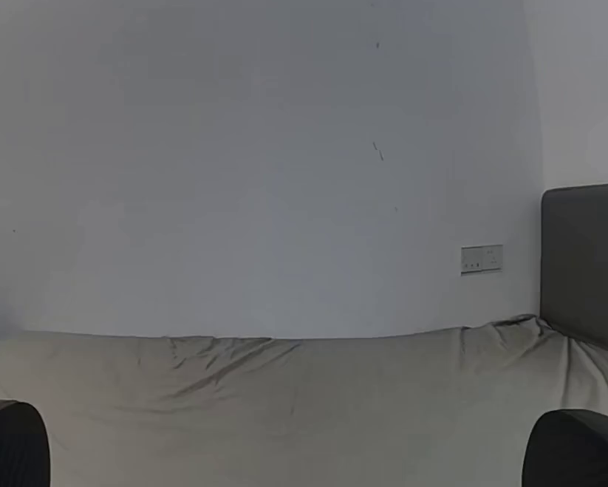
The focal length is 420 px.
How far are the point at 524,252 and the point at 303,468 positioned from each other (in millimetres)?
1201

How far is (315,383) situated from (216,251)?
0.58m

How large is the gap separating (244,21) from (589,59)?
47.69 inches

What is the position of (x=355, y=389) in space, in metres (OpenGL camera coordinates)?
(0.132, -0.373, -1.033)

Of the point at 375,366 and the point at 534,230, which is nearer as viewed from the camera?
the point at 375,366

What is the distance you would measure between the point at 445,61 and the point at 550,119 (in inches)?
18.30

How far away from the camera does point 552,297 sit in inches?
53.50

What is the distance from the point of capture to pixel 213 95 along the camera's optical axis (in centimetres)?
135.8

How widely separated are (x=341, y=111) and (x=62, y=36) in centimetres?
110.8

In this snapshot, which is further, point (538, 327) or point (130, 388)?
point (538, 327)

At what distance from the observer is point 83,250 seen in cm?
137.2

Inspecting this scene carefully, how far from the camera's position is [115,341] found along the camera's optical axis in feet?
4.39

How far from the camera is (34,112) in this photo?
1313 mm

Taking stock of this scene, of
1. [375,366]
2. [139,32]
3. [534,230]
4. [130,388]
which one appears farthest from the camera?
[534,230]

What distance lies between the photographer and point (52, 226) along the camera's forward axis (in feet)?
4.45

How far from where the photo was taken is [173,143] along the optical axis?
4.470ft

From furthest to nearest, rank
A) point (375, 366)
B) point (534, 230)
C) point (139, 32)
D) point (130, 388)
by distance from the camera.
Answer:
point (534, 230)
point (139, 32)
point (375, 366)
point (130, 388)

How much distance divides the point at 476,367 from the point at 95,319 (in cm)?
127.2

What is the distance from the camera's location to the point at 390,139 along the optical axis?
141.0 cm

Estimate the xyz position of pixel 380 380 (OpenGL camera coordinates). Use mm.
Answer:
(202, -366, -1078)

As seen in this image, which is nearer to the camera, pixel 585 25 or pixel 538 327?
pixel 585 25

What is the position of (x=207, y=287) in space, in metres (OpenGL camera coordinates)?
(-0.329, -0.155, -1.410)

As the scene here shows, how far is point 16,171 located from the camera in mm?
1328
